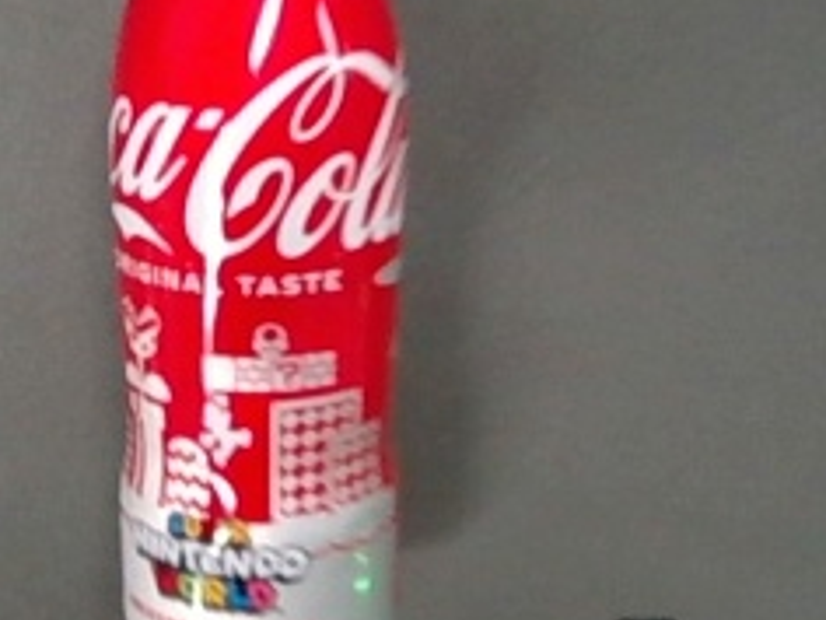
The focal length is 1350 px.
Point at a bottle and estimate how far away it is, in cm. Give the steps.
Position in the image: (264, 218)
Edges: (110, 159), (407, 159)
Apparent size = 407 - 110 = 297 px
Physical size ≈ 4.9 cm
Depth = focal length * physical size / apparent size = 1350 * 4.9 / 297 = 22.3 cm
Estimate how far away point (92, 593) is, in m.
0.283
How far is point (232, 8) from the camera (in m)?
0.208
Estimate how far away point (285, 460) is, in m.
0.222
